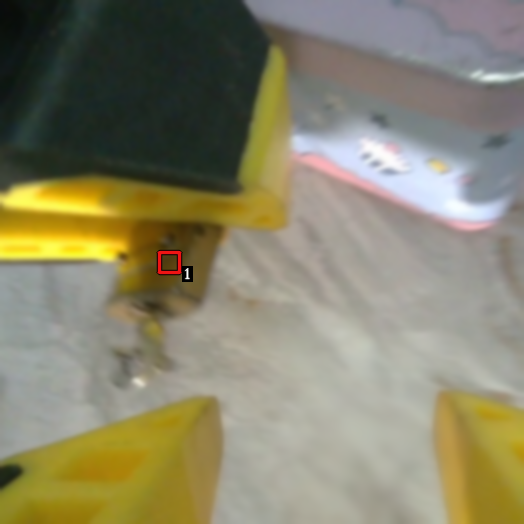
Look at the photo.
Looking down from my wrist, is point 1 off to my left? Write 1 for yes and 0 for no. 1
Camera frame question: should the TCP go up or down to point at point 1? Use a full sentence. In the wrist camera image, pointing straight at point 1 requires the gripper to move up.
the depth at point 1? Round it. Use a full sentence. Point 1 appears at a camera distance of 10 cm.
